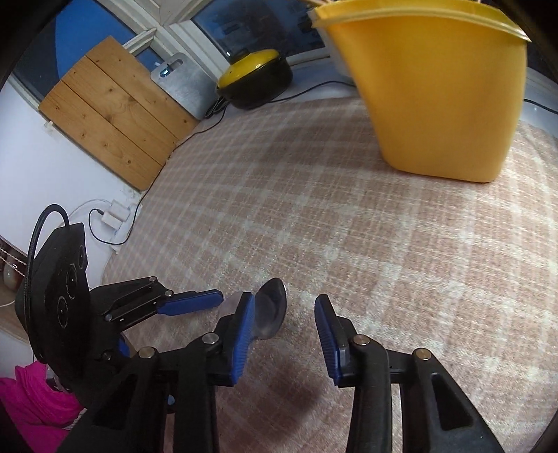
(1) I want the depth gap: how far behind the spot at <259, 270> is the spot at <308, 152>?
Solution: Roughly 3.8 centimetres.
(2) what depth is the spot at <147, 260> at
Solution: Roughly 30.9 centimetres.
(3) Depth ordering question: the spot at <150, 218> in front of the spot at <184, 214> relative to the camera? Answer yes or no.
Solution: No.
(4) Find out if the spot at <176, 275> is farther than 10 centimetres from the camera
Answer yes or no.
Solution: Yes.
